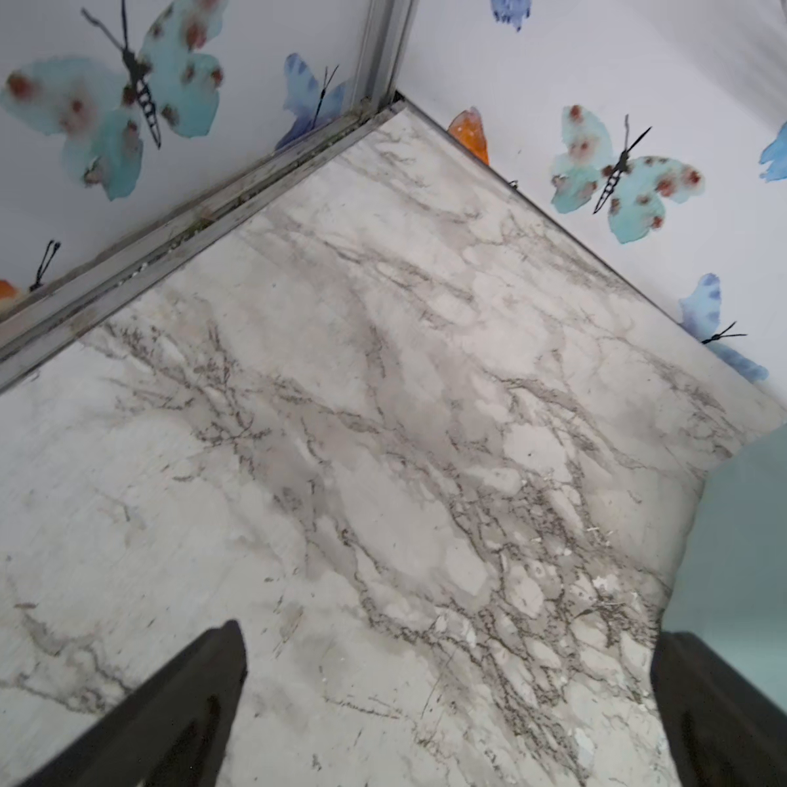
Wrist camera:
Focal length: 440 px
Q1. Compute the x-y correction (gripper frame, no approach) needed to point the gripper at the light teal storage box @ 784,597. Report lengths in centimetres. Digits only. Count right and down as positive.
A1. (17.0, 9.4)

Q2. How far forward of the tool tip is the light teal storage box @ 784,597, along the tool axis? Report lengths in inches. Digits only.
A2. 3.7

